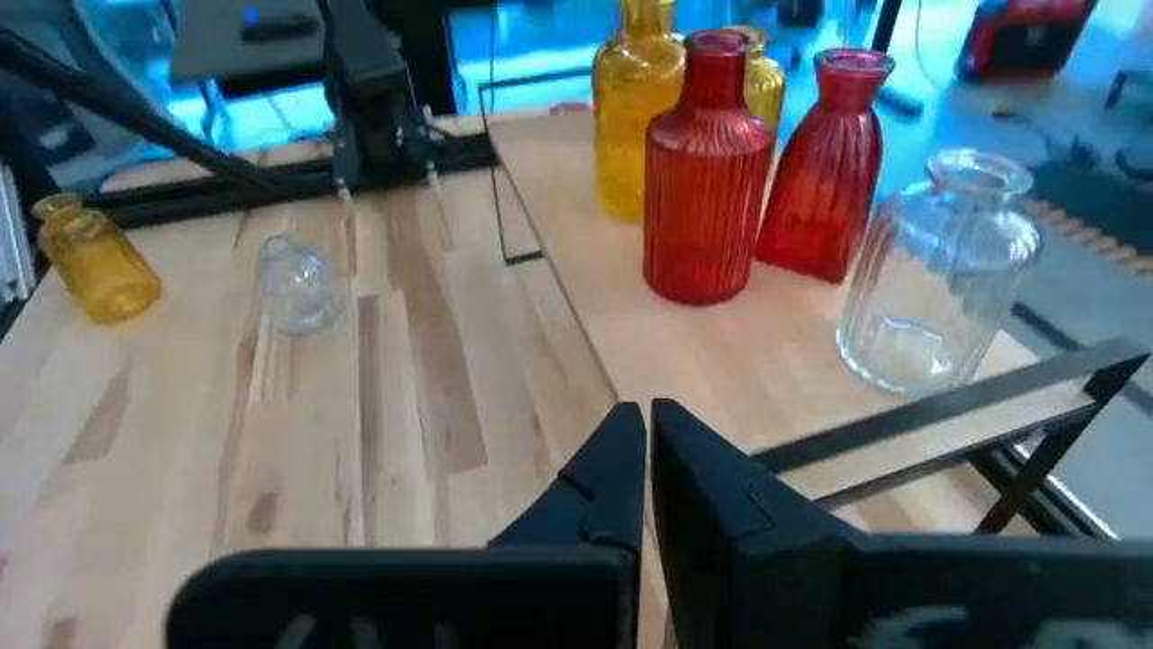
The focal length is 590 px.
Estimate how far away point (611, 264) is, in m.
0.345
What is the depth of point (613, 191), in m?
0.374
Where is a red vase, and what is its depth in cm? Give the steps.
Location: (710, 143)
Endpoints: (648, 155), (767, 177)
Size in the image = sqrt((767 - 648)^2 + (177 - 155)^2) = 121 px
True size ≈ 5.8 cm
Depth = focal length * true size / size in the image = 590 * 5.8 / 121 = 28.3 cm
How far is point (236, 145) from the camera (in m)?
0.834
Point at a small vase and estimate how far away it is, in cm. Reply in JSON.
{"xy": [762, 73], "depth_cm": 35.2}
